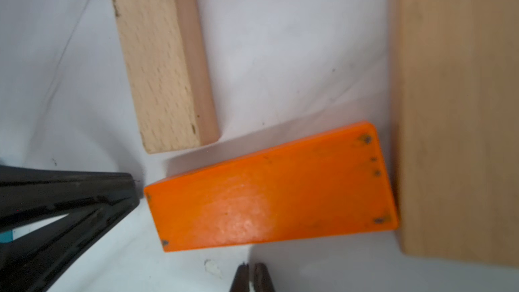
**Question:** Grasp planning: width of the bottom orange block at 270,192?
(A) 4.7 cm
(B) 1.9 cm
(C) 3.0 cm
(D) 1.2 cm
**Answer:** (C)

**Question:** Estimate how far from the lens the bottom orange block at 270,192 is.
(A) 5.2 cm
(B) 7.5 cm
**Answer:** (B)

